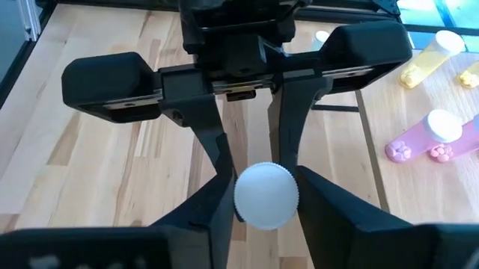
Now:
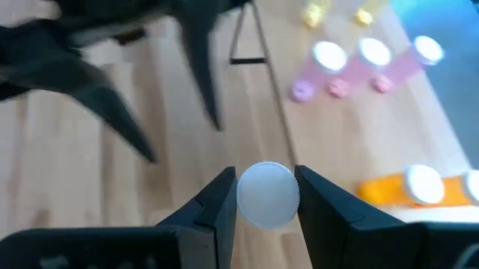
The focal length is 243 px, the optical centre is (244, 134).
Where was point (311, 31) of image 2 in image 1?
[409, 90]
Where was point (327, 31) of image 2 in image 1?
[427, 90]
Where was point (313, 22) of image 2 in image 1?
[413, 82]
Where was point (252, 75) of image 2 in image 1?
[331, 121]
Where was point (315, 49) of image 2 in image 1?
[428, 117]
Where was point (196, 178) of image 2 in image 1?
hidden
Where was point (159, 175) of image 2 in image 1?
hidden
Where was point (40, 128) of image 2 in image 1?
[145, 148]
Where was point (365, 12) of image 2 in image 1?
[472, 74]
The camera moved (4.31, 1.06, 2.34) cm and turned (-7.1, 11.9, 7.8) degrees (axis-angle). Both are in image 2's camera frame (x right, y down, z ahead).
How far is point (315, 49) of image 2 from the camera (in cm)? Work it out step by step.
Match in image 1: (428, 117)
Lens distortion: small
With the camera's turn undone = (428, 117) rotated by (7.1, -11.9, -7.8) degrees = (356, 71)
Shift in x = 356 - 315 = 41 px
Pixels from centre = 356 - 244 = 112 px
Depth = (focal length * move right - pixels from centre * move ahead) / shift = (243 * 4.31 - 112 * 2.34) / 41 = (1047.33 - 262.08) / 41 = 785.25 / 41 = 19.2 cm
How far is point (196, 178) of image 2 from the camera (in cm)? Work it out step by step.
Match in image 1: hidden, so can't triangulate
Estimated depth: about 33.9 cm
